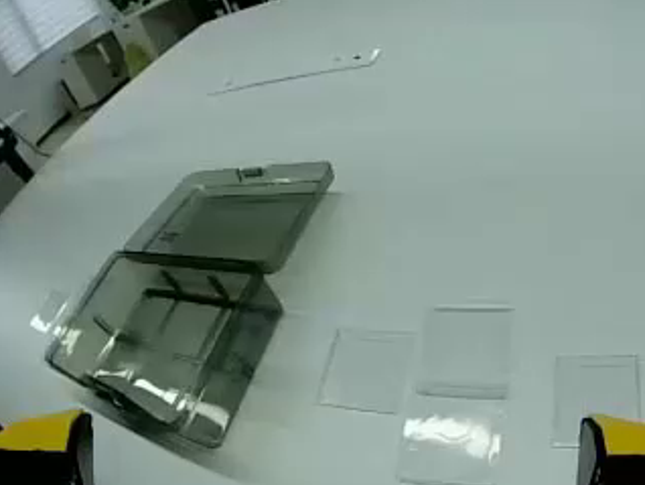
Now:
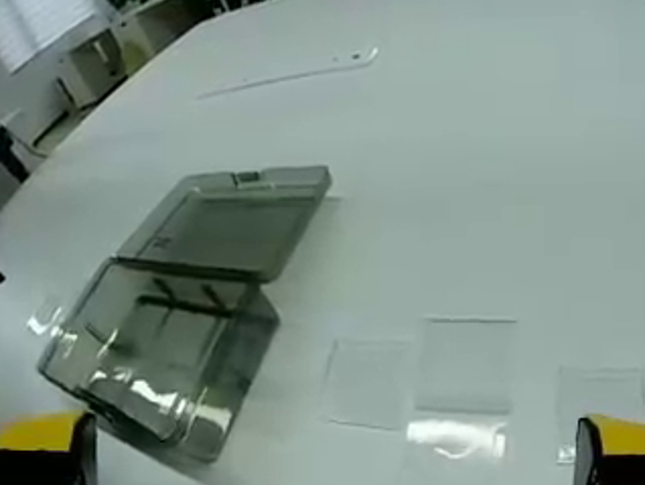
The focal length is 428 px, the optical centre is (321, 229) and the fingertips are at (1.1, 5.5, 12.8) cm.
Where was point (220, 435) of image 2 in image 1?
[223, 422]
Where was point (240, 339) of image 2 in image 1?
[244, 329]
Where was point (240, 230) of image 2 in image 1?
[244, 224]
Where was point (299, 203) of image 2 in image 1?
[301, 198]
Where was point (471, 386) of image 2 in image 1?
[470, 372]
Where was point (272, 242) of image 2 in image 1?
[275, 235]
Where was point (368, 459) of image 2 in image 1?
[369, 443]
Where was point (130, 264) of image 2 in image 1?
[137, 258]
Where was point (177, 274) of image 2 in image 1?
[183, 266]
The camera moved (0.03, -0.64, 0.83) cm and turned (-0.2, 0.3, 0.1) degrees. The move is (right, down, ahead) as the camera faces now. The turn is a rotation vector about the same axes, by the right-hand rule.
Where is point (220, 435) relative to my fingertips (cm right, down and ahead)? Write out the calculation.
Match in image 1: (223, 422)
Lens distortion: too large to triangulate
Estimated depth ≈ 22.6 cm
Right of the camera ≈ -6.0 cm
Down from the camera ≈ 12.1 cm
Offset = (right, down, depth) − fingertips = (-6.0, 12.1, 22.6) − (1.1, 5.5, 12.8) = (-7.1, 6.6, 9.8) cm
Is that point where the fingertips would close? no
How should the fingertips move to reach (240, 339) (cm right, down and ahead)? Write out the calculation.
Match in image 1: (244, 329)
Lens distortion: too large to triangulate
Estimated depth ≈ 24.2 cm
Right of the camera ≈ -4.8 cm
Down from the camera ≈ 6.5 cm
Offset = (right, down, depth) − fingertips = (-4.8, 6.5, 24.2) − (1.1, 5.5, 12.8) = (-5.9, 1.0, 11.4) cm
Is that point where the fingertips would close? no
